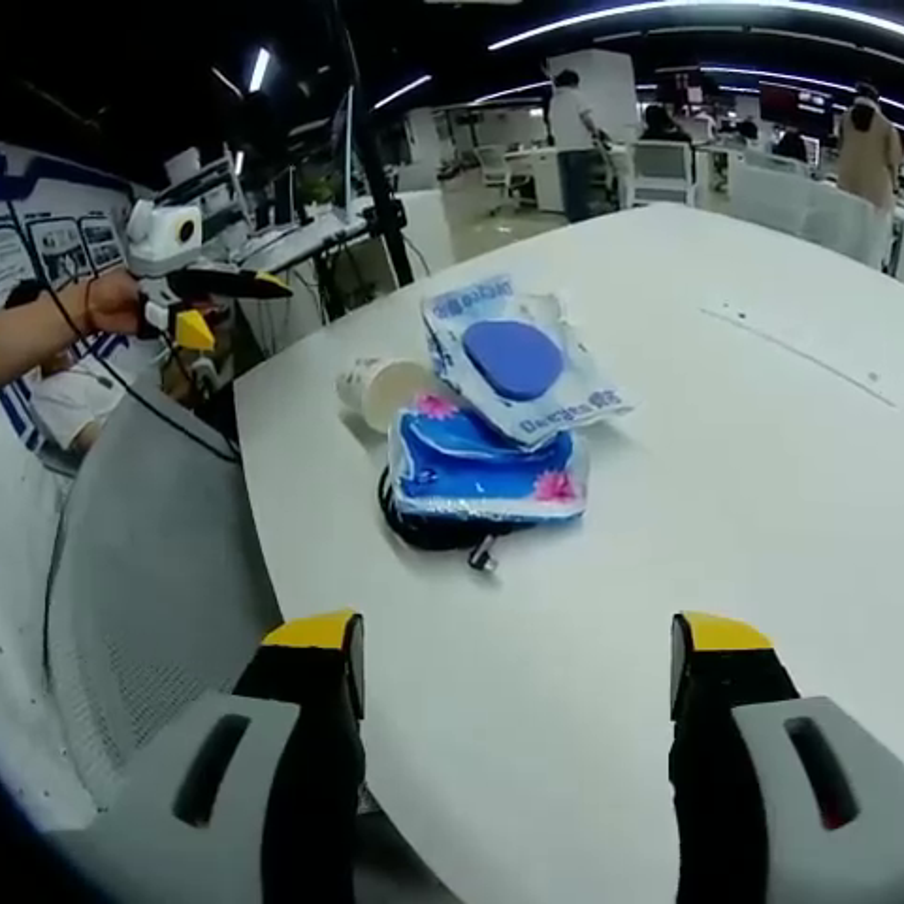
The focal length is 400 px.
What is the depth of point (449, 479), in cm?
26.7
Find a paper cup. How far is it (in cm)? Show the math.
Location: (377, 387)
Opposite edges: (355, 413), (408, 359)
Apparent size = √((408 - 355)² + (413 - 359)²) = 76 px
True size ≈ 7.0 cm
Depth = focal length × true size / apparent size = 400 × 7.0 / 76 = 36.8 cm
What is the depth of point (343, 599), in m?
0.252
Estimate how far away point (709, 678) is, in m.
0.069
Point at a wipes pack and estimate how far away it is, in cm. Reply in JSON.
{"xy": [507, 349], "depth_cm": 35.3}
